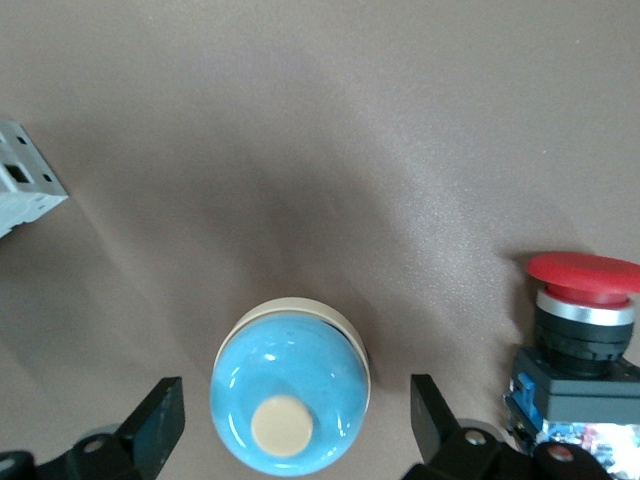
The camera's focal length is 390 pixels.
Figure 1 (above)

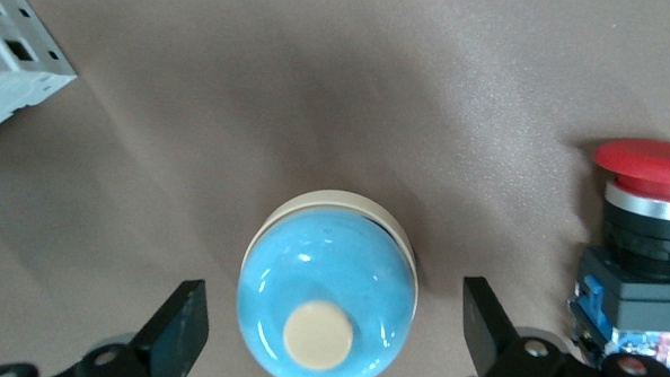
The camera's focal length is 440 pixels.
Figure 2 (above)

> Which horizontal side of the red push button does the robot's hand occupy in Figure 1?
left
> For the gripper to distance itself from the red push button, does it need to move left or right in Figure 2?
left
